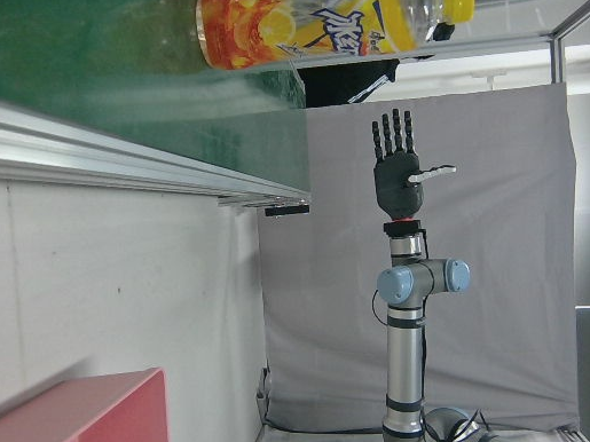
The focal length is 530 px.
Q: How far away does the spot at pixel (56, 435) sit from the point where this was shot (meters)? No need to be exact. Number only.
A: 0.4
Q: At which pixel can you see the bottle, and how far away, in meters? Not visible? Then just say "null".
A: (341, 18), 0.4m
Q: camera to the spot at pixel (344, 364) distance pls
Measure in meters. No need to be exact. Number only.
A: 1.6
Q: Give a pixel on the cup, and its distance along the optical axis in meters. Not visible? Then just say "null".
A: null
